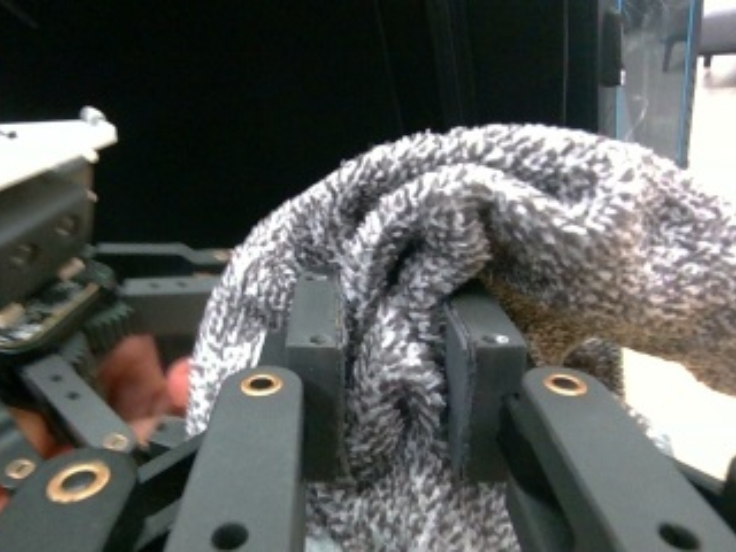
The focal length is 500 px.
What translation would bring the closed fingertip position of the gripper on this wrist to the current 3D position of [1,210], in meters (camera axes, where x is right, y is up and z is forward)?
(-0.108, 0.025, 0.024)

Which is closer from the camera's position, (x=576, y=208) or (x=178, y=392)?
(x=576, y=208)

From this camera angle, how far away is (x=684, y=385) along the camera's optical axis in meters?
0.28

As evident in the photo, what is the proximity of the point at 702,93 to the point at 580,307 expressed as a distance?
3.27 metres

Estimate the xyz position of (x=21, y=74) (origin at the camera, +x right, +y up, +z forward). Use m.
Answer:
(-0.567, 0.330, 0.785)

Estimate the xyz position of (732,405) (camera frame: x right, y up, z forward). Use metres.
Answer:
(0.182, -0.065, 0.258)

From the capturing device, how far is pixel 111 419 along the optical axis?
132 millimetres

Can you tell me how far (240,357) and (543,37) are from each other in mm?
1390

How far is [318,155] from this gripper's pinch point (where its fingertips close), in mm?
1203

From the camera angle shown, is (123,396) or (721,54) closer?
(123,396)

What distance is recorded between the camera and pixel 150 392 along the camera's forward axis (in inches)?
7.97

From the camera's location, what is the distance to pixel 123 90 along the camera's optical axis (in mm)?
909

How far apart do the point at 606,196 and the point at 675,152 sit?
2.04m

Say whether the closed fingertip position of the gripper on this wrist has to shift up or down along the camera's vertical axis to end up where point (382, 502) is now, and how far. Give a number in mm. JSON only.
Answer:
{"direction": "down", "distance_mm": 33}

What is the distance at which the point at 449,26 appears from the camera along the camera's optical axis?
4.266 ft

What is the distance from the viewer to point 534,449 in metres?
0.06

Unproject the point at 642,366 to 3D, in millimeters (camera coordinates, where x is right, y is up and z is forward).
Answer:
(157, -52, 293)

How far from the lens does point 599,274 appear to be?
0.08m

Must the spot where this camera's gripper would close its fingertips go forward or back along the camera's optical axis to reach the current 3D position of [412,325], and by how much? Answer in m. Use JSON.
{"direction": "back", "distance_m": 0.026}

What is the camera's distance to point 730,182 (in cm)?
177.2

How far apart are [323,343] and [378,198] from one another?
0.03m

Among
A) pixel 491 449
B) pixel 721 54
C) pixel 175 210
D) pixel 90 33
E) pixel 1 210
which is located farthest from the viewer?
pixel 721 54

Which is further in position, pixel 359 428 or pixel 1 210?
pixel 1 210

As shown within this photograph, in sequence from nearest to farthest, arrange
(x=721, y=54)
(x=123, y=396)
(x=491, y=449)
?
(x=491, y=449), (x=123, y=396), (x=721, y=54)

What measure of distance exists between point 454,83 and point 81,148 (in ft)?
4.47

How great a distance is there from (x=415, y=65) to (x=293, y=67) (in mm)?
371

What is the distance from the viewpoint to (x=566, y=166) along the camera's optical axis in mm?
82
